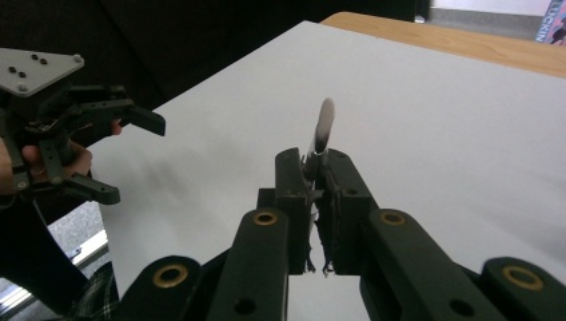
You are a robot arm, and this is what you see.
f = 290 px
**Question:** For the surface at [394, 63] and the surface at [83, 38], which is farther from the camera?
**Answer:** surface at [83, 38]

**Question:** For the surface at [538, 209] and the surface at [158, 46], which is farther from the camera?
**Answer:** surface at [158, 46]

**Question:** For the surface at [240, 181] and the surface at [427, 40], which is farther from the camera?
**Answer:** surface at [427, 40]

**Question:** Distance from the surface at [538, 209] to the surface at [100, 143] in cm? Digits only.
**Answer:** 59.0

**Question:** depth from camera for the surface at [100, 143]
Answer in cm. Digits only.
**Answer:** 50.1

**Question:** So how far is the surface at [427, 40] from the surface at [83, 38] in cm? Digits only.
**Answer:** 110.5

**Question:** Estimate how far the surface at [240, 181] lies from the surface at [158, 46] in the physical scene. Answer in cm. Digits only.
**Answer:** 103.0

